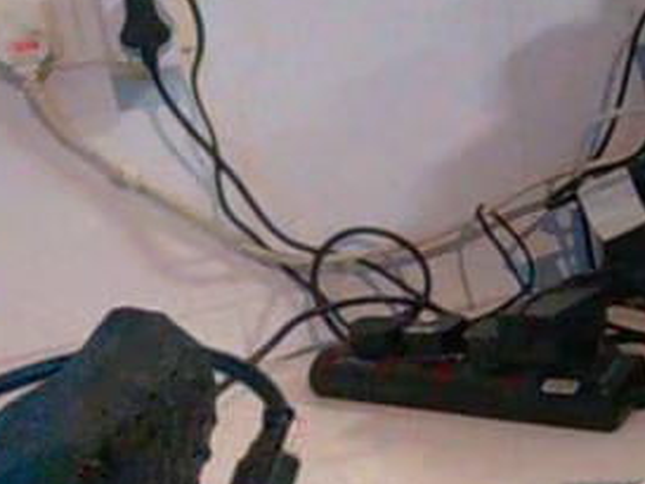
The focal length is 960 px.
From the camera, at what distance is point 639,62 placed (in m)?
0.850

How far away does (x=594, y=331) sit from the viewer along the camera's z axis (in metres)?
0.570

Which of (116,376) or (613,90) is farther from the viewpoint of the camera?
(613,90)

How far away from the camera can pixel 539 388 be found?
22.15 inches

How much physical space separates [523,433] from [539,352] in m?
0.050

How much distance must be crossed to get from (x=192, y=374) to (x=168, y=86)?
0.640 meters

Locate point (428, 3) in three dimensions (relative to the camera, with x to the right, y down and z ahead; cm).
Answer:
(9.1, -20.2, 79.9)

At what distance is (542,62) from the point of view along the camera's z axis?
0.833 m

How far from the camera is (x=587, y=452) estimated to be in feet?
1.693

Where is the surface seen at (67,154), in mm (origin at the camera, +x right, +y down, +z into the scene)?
(-186, -64, 734)

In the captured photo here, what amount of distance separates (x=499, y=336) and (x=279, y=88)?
30.4cm

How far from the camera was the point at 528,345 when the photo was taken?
0.560m

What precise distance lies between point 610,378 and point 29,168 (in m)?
0.448

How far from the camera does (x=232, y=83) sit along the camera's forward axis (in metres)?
0.761

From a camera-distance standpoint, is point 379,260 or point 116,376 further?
point 379,260

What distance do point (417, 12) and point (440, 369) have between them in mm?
329

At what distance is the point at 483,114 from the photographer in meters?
0.825

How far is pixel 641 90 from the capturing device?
2.808 feet

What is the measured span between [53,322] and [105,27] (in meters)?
0.225

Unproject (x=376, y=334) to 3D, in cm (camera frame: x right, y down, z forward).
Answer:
(4.0, 6.6, 67.3)
